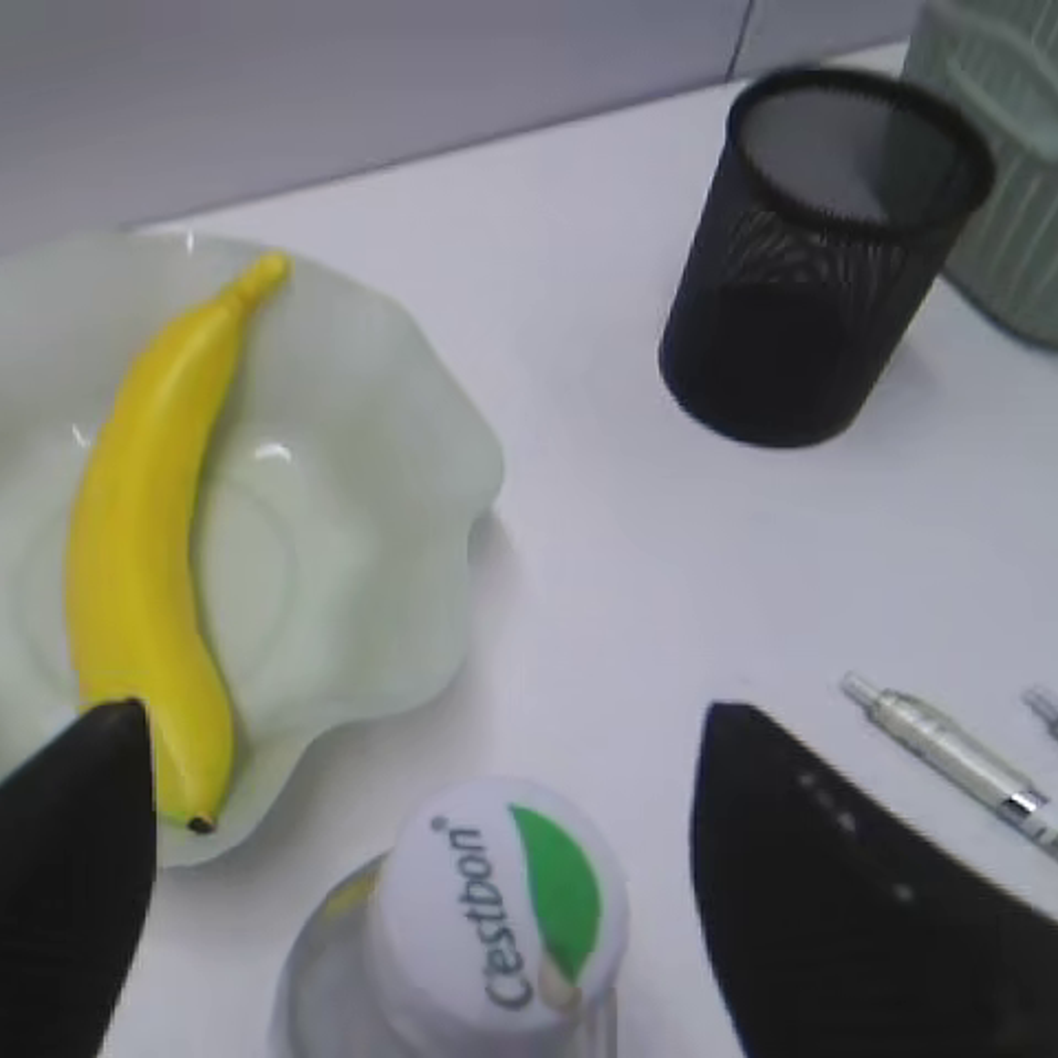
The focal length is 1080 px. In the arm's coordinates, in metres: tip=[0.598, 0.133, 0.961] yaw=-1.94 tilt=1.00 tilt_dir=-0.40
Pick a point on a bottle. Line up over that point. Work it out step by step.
Bottle: pixel (472, 942)
Where the gripper would land: (405, 843)
Gap right in the picture ≈ 0.008 m
Gap up in the picture ≈ -0.012 m
Picture right, in the arm's axes = (cos(yaw), sin(yaw)) = (cos(-1.94), sin(-1.94)) = (-0.361, -0.933)
Picture up, in the arm's axes = (-sin(yaw), cos(yaw)) = (0.933, -0.361)
Move = gap right * picture right + gap up * picture up = 0.008 * (-0.361, -0.933) + (-0.012) * (0.933, -0.361) = (-0.014, -0.003) m
Target = tip + move = (0.598, 0.133) + (-0.014, -0.003) = (0.584, 0.130) m
Length of the move = sqrt((-0.014)^2 + (-0.003)^2) = 0.014 m
Lined up to begin with (within 0.02 m)? 0.014 < 0.02, so yes
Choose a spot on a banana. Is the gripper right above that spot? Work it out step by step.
Banana: pixel (139, 649)
Where the gripper would land: (405, 843)
Gap right in the picture ≈ -0.064 m
Gap up in the picture ≈ 0.091 m
Picture right, in the arm's axes = (cos(yaw), sin(yaw)) = (cos(-1.94), sin(-1.94)) = (-0.361, -0.933)
Picture up, in the arm's axes = (-sin(yaw), cos(yaw)) = (0.933, -0.361)
Move = gap right * picture right + gap up * picture up = -0.064 * (-0.361, -0.933) + 0.091 * (0.933, -0.361) = (0.108, 0.027) m
Target = tip + move = (0.598, 0.133) + (0.108, 0.027) = (0.706, 0.160) m
Length of the move = sqrt(0.108^2 + 0.027^2) = 0.111 m
Lined up (within 0.02 m)? 0.111 >= 0.02, so no
